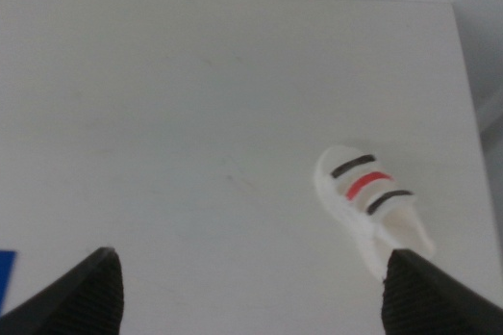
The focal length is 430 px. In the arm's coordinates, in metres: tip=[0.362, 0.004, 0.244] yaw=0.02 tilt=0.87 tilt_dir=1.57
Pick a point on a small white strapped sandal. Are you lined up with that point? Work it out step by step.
Small white strapped sandal: pixel (373, 202)
Where the gripper would land if it went straight down: below the picture
Gap right in the picture: about 0.106 m
Gap up in the picture: about 0.109 m
Picture right, in the arm's axes = (cos(yaw), sin(yaw)) = (cos(0.02), sin(0.02)) = (1.000, 0.020)
Picture up, in the arm's axes = (-sin(yaw), cos(yaw)) = (-0.020, 1.000)
Move = gap right * picture right + gap up * picture up = 0.106 * (1.000, 0.020) + 0.109 * (-0.020, 1.000) = (0.104, 0.111) m
New position = tip + move = (0.362, 0.004) + (0.104, 0.111) = (0.466, 0.115) m
Distance to move = sqrt(0.104^2 + 0.111^2) = 0.152 m
Lined up (within 0.02 m)? 0.152 >= 0.02, so no
